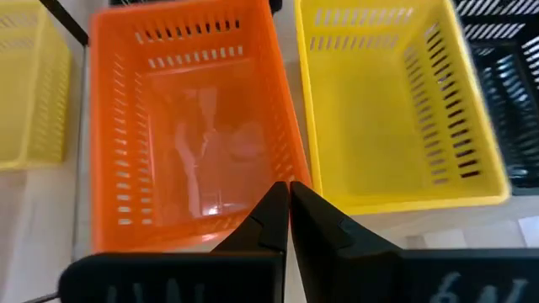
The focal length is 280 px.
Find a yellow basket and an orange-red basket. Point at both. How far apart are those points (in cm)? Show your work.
Yellow basket: pixel (405, 156), depth ≈ 21.7 cm
Orange-red basket: pixel (197, 141), depth ≈ 21.9 cm
Offset in the image plane ≈ 16.6 cm
Depth offset = 21.9 - 21.7 = 0.2 cm
Total distance = √(offset in the image plane² + depth offset²) = √(16.6² + 0.2²) = 16.6 cm
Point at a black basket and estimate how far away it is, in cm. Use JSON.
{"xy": [500, 22], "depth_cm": 22.9}
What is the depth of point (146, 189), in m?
0.201
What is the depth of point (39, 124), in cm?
21.6
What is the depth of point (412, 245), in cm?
24.1
